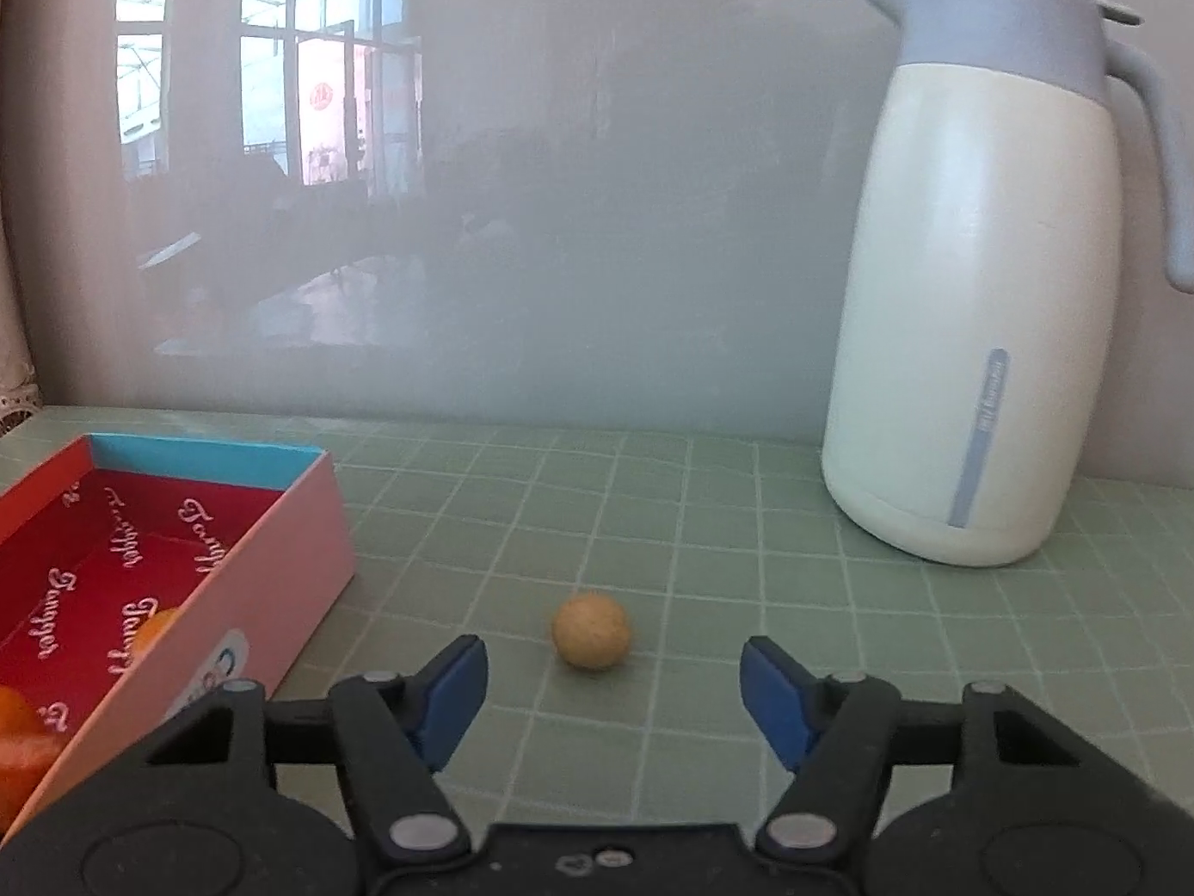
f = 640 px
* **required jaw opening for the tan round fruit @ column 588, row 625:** 26 millimetres
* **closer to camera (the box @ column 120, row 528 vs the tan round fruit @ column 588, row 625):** the tan round fruit
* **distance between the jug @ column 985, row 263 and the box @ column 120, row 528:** 419 millimetres
